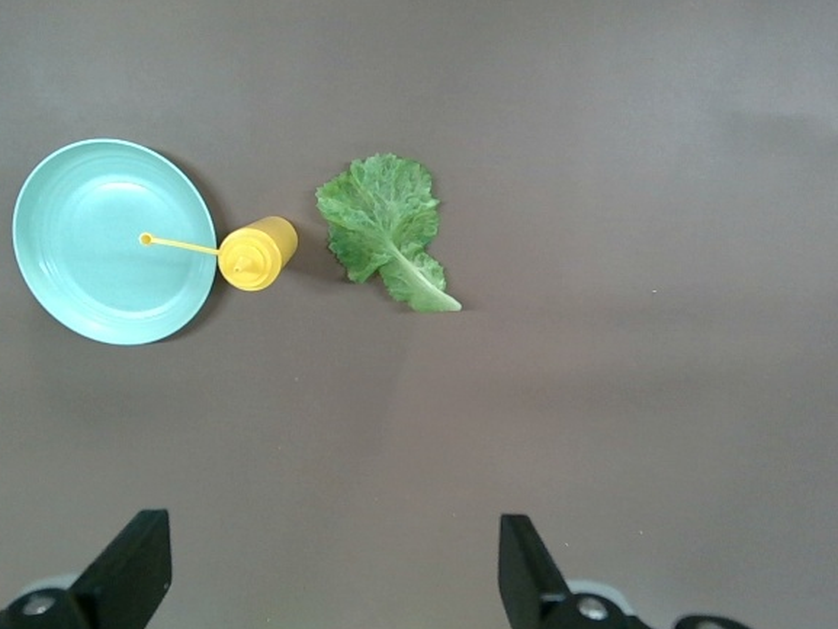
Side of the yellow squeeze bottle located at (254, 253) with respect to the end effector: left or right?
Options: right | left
left
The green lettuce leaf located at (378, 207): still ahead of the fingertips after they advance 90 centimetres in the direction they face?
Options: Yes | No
No
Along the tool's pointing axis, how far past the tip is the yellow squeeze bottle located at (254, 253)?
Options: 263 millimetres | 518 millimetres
263 millimetres
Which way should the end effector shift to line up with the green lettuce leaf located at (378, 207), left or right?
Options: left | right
right
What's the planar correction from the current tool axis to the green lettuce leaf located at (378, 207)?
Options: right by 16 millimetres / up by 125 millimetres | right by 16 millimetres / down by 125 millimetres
right by 16 millimetres / up by 125 millimetres
